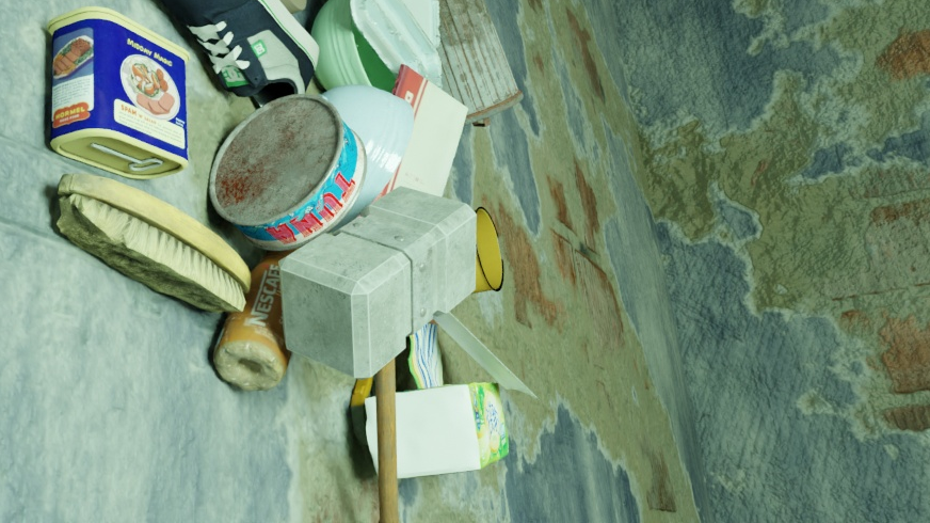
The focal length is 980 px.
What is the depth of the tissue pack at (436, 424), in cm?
97.6
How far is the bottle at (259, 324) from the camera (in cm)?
82.1
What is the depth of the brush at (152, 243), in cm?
70.3
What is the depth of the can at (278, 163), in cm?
82.1
